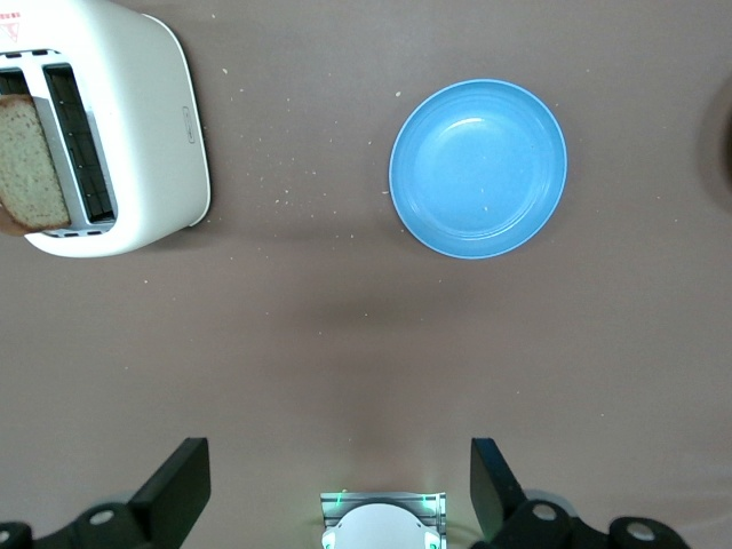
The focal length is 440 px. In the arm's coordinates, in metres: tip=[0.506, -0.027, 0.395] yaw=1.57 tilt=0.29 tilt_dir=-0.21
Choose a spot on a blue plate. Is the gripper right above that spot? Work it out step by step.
Blue plate: pixel (478, 166)
Spot straight below the gripper: (380, 211)
Offset right in the picture ~ 0.114 m
Offset up in the picture ~ 0.053 m
Picture right, in the arm's axes = (cos(yaw), sin(yaw)) = (cos(1.57), sin(1.57)) = (0.001, 1.000)
Picture up, in the arm's axes = (-sin(yaw), cos(yaw)) = (-1.000, 0.001)
Move = offset right * picture right + offset up * picture up = 0.114 * (0.001, 1.000) + 0.053 * (-1.000, 0.001) = (-0.053, 0.114) m
New position = tip + move = (0.506, -0.027) + (-0.053, 0.114) = (0.453, 0.087) m
Distance to move = sqrt((-0.053)**2 + 0.114**2) = 0.126 m
Lined up (within 0.02 m)? 0.126 >= 0.02, so no
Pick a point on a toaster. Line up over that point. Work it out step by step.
Toaster: pixel (103, 69)
Spot straight below the gripper: (380, 211)
Offset right in the picture ~ -0.215 m
Offset up in the picture ~ 0.152 m
Picture right, in the arm's axes = (cos(yaw), sin(yaw)) = (cos(1.57), sin(1.57)) = (0.001, 1.000)
Picture up, in the arm's axes = (-sin(yaw), cos(yaw)) = (-1.000, 0.001)
Move = offset right * picture right + offset up * picture up = -0.215 * (0.001, 1.000) + 0.152 * (-1.000, 0.001) = (-0.152, -0.215) m
New position = tip + move = (0.506, -0.027) + (-0.152, -0.215) = (0.354, -0.242) m
Distance to move = sqrt((-0.152)**2 + (-0.215)**2) = 0.263 m
Already lined up (within 0.02 m)? 0.263 >= 0.02, so no
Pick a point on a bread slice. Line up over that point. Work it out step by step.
Bread slice: pixel (31, 197)
Spot straight below the gripper: (380, 211)
Offset right in the picture ~ -0.275 m
Offset up in the picture ~ 0.057 m
Picture right, in the arm's axes = (cos(yaw), sin(yaw)) = (cos(1.57), sin(1.57)) = (0.001, 1.000)
Picture up, in the arm's axes = (-sin(yaw), cos(yaw)) = (-1.000, 0.001)
Move = offset right * picture right + offset up * picture up = -0.275 * (0.001, 1.000) + 0.057 * (-1.000, 0.001) = (-0.057, -0.275) m
New position = tip + move = (0.506, -0.027) + (-0.057, -0.275) = (0.449, -0.302) m
Distance to move = sqrt((-0.057)**2 + (-0.275)**2) = 0.281 m
Already lined up (within 0.02 m)? 0.281 >= 0.02, so no
